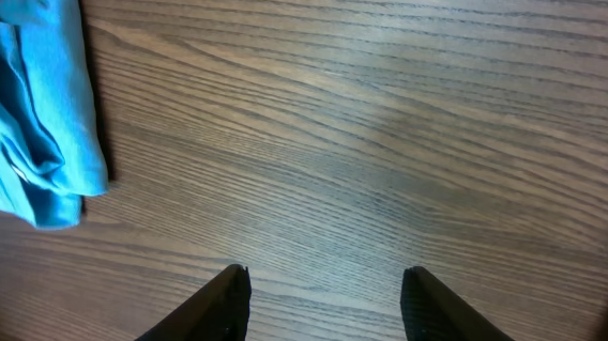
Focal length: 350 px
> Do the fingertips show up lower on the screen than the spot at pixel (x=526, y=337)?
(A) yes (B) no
B
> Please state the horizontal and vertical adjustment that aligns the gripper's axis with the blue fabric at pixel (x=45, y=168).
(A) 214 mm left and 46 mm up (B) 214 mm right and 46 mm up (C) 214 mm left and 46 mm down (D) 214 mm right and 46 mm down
C
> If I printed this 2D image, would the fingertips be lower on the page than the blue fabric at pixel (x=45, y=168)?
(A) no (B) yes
B
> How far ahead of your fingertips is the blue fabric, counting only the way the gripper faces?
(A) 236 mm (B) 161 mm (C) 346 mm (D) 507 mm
B
